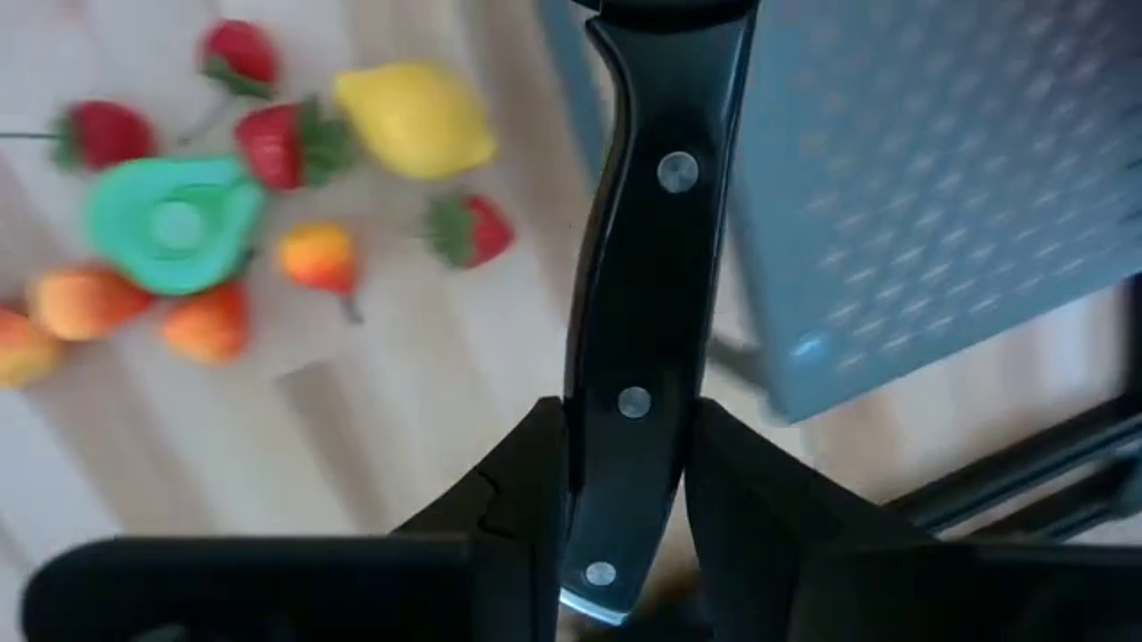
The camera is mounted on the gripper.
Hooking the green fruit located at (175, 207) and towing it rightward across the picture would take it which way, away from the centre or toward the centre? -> toward the centre
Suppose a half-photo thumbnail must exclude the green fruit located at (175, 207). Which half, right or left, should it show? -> right
